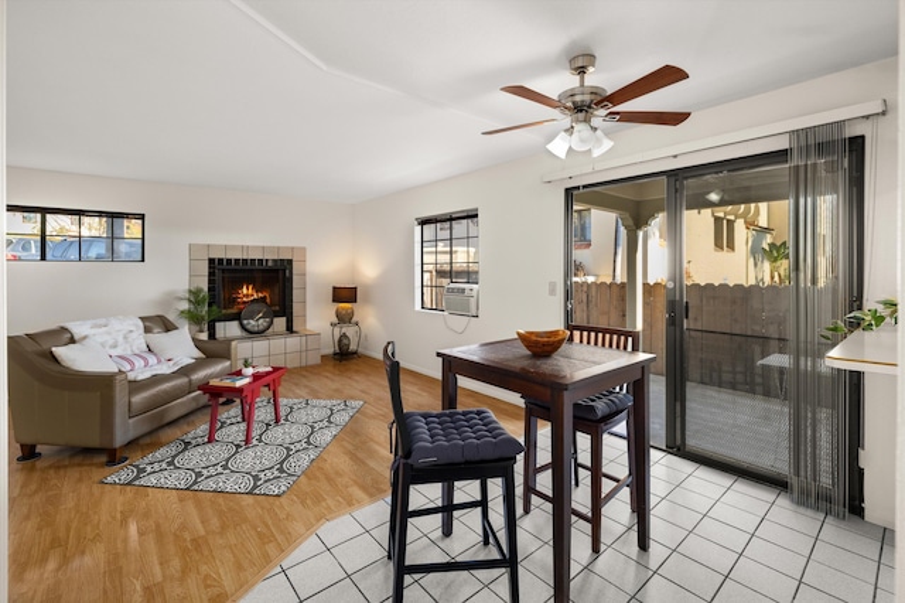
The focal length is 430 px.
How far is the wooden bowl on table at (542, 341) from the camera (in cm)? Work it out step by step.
Opposite edges: (517, 337), (569, 334)
Real size: about 24.3 cm
Size in the image = sqrt((569 - 517)^2 + (337 - 334)^2) = 52 px
Distance = focal length * real size / size in the image = 430 * 24.3 / 52 = 200.9 cm
